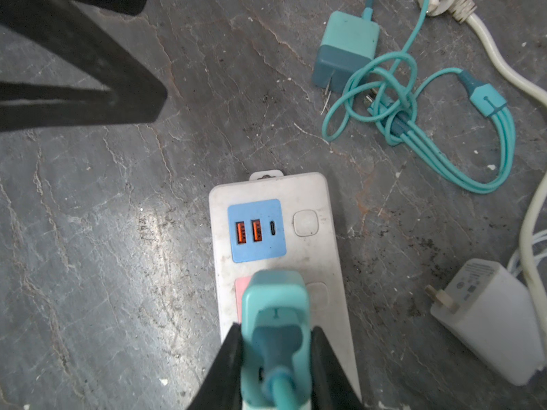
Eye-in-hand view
**Compare the depth of the teal plug at (x=273, y=301) and the white power strip at (x=316, y=198); which is closer to the camera?**
The teal plug.

**How far away from the viewer does the point at (x=329, y=207) sit, in centimetres? Say it as you would aloud.**
Fifteen centimetres.

**Let me know the depth of the point at (x=152, y=96). Give it in centimetres. Say it as you would aloud.**
Eight centimetres.

**Which one is less deep in the scene, the point at (x=436, y=123) or the point at (x=129, y=113)?**
The point at (x=129, y=113).

**What distance separates the point at (x=199, y=211) from the camera, in centimetres? Say it as you would aloud.**
Eighteen centimetres.

**Any idea how far the teal plug at (x=273, y=301) is from the white power strip at (x=316, y=198), in centimetres? Say it as you would aloud.**
Eight centimetres.

**does the point at (x=362, y=228) sit further than 40 centimetres away from the lens
True or false?**
False.

